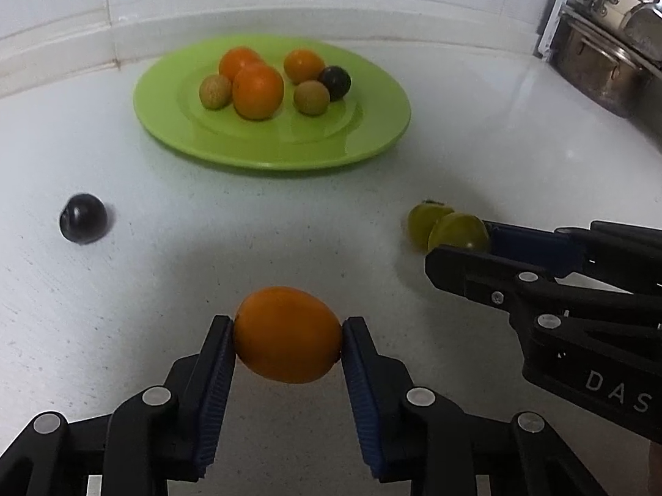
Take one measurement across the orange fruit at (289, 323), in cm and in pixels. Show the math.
Actual size ≈ 2.9 cm
Edge pixels: (278, 381), (296, 289)
Apparent size = √((296 - 278)² + (381 - 289)²) = 94 px
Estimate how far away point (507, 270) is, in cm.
11.7
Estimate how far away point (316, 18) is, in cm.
38.8
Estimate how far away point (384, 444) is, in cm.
6.6
